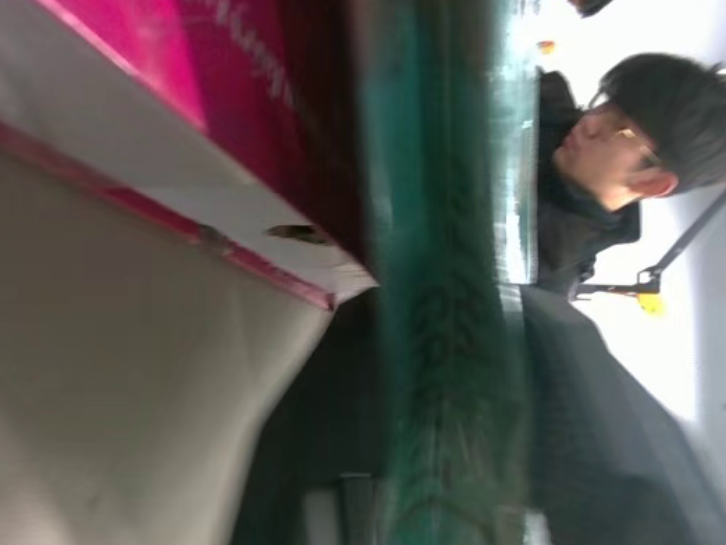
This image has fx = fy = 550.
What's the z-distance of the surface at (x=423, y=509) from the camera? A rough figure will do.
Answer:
around 8cm
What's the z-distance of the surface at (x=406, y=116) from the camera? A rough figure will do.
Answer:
around 6cm
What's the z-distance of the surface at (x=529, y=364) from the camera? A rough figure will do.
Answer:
around 7cm
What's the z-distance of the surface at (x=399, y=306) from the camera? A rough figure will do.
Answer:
around 7cm
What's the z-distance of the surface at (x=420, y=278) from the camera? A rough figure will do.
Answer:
around 7cm
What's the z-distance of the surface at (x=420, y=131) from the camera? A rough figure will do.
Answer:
around 6cm
